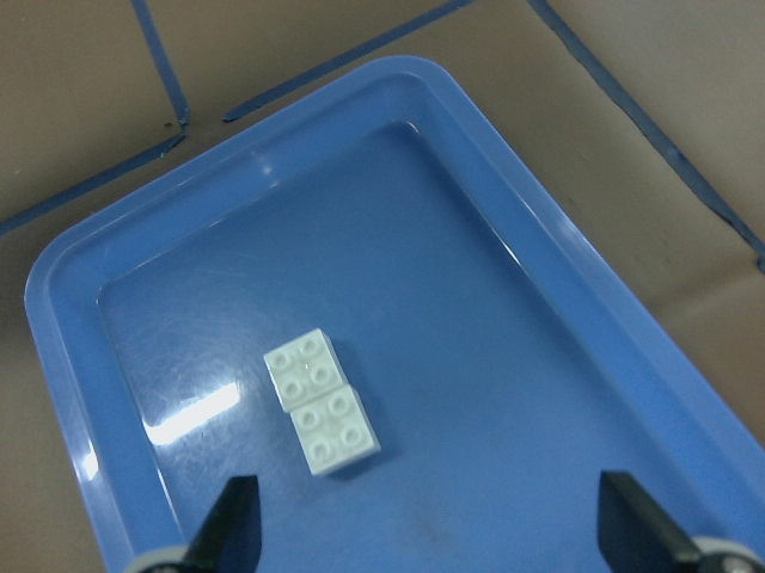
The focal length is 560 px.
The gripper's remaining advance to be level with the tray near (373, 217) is 17 cm.
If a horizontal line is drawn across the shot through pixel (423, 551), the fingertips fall above it.
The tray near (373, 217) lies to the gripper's left.
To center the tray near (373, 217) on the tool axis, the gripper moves 2 cm left and 8 cm up.
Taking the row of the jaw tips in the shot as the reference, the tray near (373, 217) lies above it.
